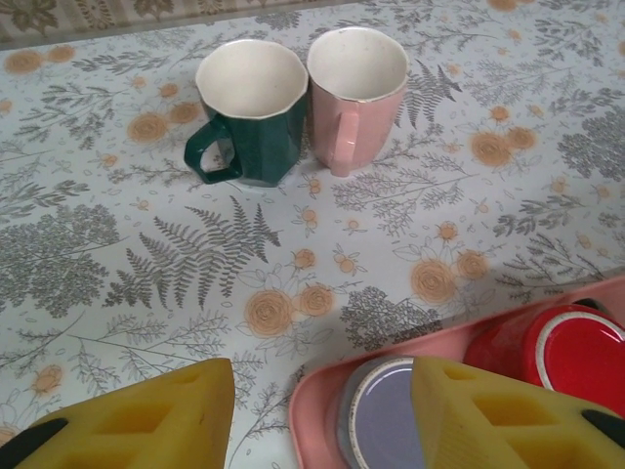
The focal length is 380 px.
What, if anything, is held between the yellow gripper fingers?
Nothing.
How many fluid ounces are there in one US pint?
There are 16 US fluid ounces in one US pint.
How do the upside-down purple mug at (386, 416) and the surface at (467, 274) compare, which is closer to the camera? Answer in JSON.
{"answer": "upside-down purple mug at (386, 416)"}
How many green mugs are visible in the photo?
One green mug.
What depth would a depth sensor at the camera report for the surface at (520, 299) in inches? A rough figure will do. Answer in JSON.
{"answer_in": 13}
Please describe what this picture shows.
Two upright mugs, one dark green and one pink, stand side by side on a surface with a floral and fern pattern, while a pink tray holding upside-down purple and red cups is partly visible near the yellow fingers of a gripper.
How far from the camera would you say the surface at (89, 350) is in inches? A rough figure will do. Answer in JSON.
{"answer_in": 12}
